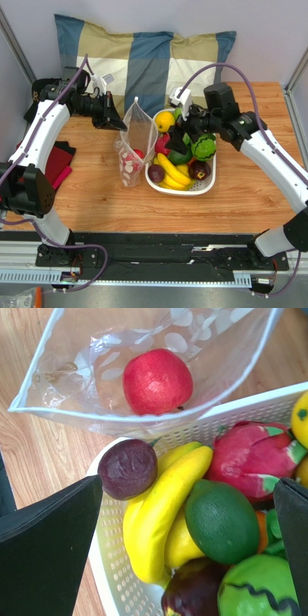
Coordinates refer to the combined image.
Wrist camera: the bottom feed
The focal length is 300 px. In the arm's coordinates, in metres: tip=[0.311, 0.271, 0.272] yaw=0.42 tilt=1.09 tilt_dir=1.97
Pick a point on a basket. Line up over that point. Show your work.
Basket: at (222, 416)
Going straight down, the gripper lands at: (183, 497)
Offset right in the image: about 0.044 m
Offset up in the image: about 0.090 m
Image right, in the arm's axes = (cos(yaw), sin(yaw)) = (cos(0.42), sin(0.42)) = (0.913, 0.408)
Image up, in the arm's axes = (-sin(yaw), cos(yaw)) = (-0.408, 0.913)
Move = offset right * image right + offset up * image up = 0.044 * (0.913, 0.408) + 0.090 * (-0.408, 0.913) = (0.003, 0.100) m
Target = tip + move = (0.311, 0.271) + (0.003, 0.100) = (0.314, 0.371) m
Length of the move = sqrt(0.003^2 + 0.100^2) = 0.100 m
Lined up before the move (within 0.02 m)? 0.100 >= 0.02, so no
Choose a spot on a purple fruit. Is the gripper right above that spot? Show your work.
Purple fruit: at (128, 467)
Going straight down, the gripper lands at: (183, 497)
Offset right in the image: about -0.052 m
Offset up in the image: about 0.028 m
Image right, in the arm's axes = (cos(yaw), sin(yaw)) = (cos(0.42), sin(0.42)) = (0.913, 0.408)
Image up, in the arm's axes = (-sin(yaw), cos(yaw)) = (-0.408, 0.913)
Move = offset right * image right + offset up * image up = -0.052 * (0.913, 0.408) + 0.028 * (-0.408, 0.913) = (-0.059, 0.004) m
Target = tip + move = (0.311, 0.271) + (-0.059, 0.004) = (0.252, 0.275) m
Length of the move = sqrt((-0.059)^2 + 0.004^2) = 0.059 m
Lined up (within 0.02 m)? 0.059 >= 0.02, so no
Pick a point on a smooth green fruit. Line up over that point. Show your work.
Smooth green fruit: at (222, 520)
Going straight down, the gripper lands at: (183, 497)
Offset right in the image: about 0.035 m
Offset up in the image: about -0.022 m
Image right, in the arm's axes = (cos(yaw), sin(yaw)) = (cos(0.42), sin(0.42)) = (0.913, 0.408)
Image up, in the arm's axes = (-sin(yaw), cos(yaw)) = (-0.408, 0.913)
Move = offset right * image right + offset up * image up = 0.035 * (0.913, 0.408) + (-0.022) * (-0.408, 0.913) = (0.041, -0.006) m
Target = tip + move = (0.311, 0.271) + (0.041, -0.006) = (0.352, 0.265) m
Length of the move = sqrt(0.041^2 + (-0.006)^2) = 0.041 m
Lined up before the move (within 0.02 m)? 0.041 >= 0.02, so no
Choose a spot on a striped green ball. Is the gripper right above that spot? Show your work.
Striped green ball: at (256, 588)
Going straight down, the gripper lands at: (183, 497)
Offset right in the image: about 0.057 m
Offset up in the image: about -0.075 m
Image right, in the arm's axes = (cos(yaw), sin(yaw)) = (cos(0.42), sin(0.42)) = (0.913, 0.408)
Image up, in the arm's axes = (-sin(yaw), cos(yaw)) = (-0.408, 0.913)
Move = offset right * image right + offset up * image up = 0.057 * (0.913, 0.408) + (-0.075) * (-0.408, 0.913) = (0.083, -0.045) m
Target = tip + move = (0.311, 0.271) + (0.083, -0.045) = (0.394, 0.226) m
Length of the move = sqrt(0.083^2 + (-0.045)^2) = 0.094 m
Lined up (within 0.02 m)? 0.094 >= 0.02, so no
